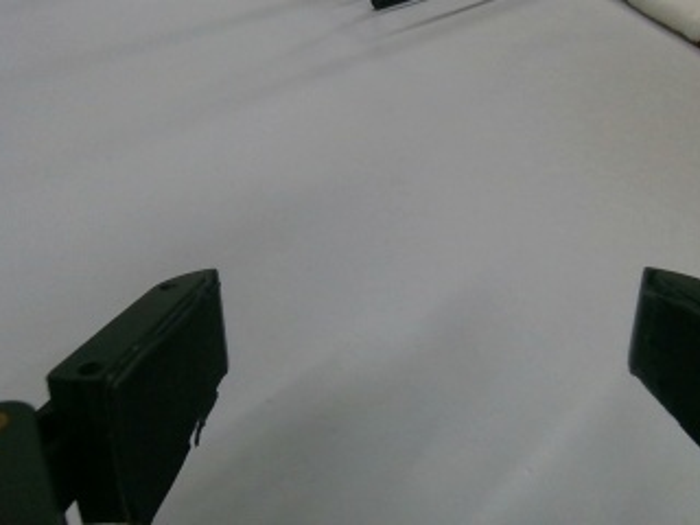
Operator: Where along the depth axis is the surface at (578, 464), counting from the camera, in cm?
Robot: 12.0
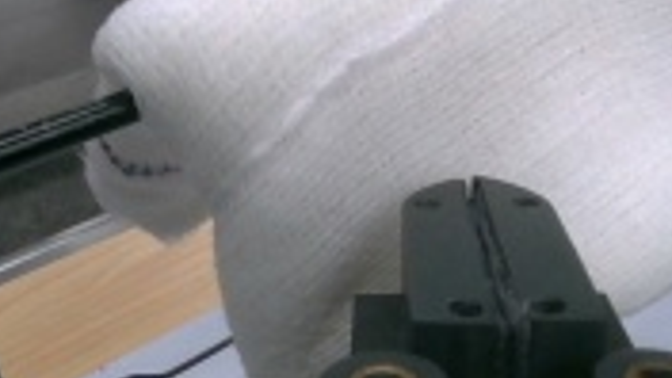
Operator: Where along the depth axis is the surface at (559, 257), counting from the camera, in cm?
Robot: 8.7
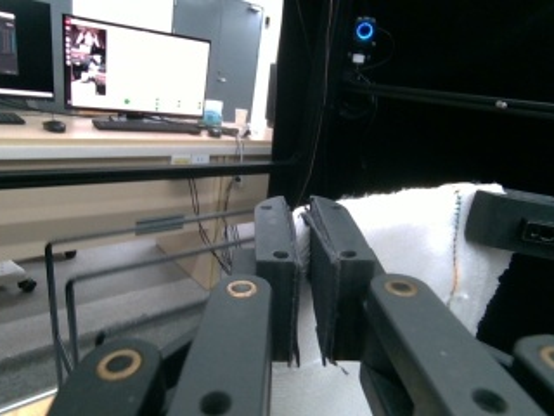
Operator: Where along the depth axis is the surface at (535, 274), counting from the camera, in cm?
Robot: 104.6
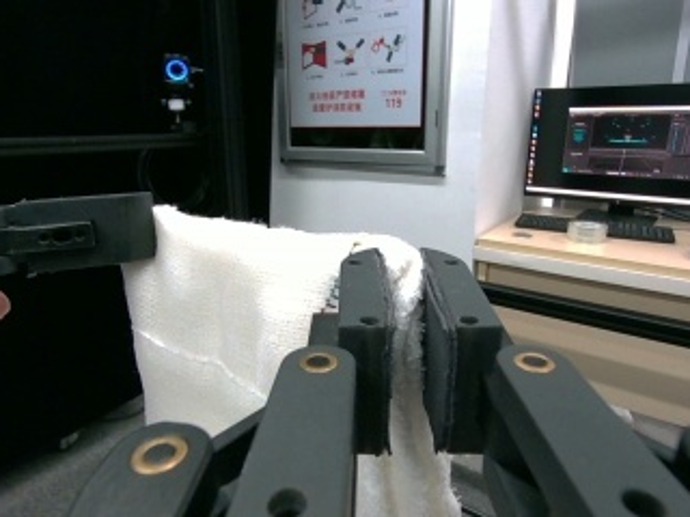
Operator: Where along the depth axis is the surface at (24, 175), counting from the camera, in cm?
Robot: 117.3
